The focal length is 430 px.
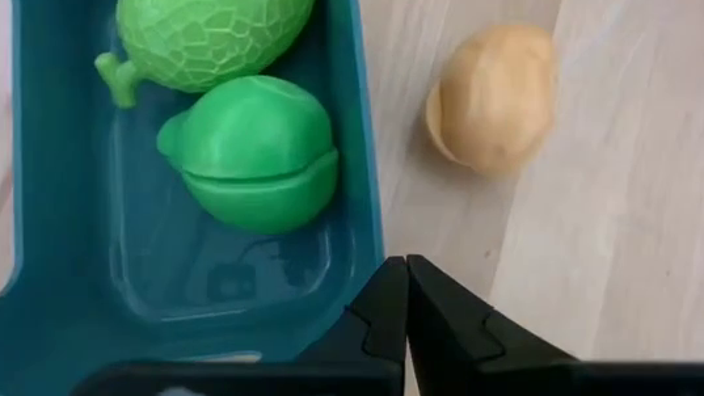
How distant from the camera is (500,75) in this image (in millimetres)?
141

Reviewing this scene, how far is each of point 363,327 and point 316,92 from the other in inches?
4.57

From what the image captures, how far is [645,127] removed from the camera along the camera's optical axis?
0.181 metres

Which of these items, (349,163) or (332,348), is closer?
(332,348)

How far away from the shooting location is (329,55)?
0.516ft

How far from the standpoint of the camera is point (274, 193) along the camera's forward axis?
4.97 inches

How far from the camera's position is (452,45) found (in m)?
0.179

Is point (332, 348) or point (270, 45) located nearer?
point (332, 348)

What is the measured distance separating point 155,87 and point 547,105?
0.468 ft

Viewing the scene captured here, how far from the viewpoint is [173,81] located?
13.7 centimetres

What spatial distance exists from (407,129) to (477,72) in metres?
0.040

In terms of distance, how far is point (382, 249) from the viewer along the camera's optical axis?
0.107m

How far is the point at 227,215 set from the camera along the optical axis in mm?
132

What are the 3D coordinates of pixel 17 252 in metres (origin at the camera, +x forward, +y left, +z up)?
(0.125, 0.097, -0.016)

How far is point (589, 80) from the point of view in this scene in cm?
18.2

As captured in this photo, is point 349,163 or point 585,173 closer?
point 349,163

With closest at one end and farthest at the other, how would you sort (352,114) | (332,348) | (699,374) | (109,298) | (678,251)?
(699,374), (332,348), (352,114), (109,298), (678,251)

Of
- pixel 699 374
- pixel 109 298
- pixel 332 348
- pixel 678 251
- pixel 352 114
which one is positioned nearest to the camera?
pixel 699 374

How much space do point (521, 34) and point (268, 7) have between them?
0.086 m

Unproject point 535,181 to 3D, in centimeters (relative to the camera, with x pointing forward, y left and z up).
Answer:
(17.4, -7.6, 0.7)

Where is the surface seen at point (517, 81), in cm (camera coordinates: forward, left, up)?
(14.1, -5.5, 3.9)

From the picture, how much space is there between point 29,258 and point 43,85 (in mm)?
55
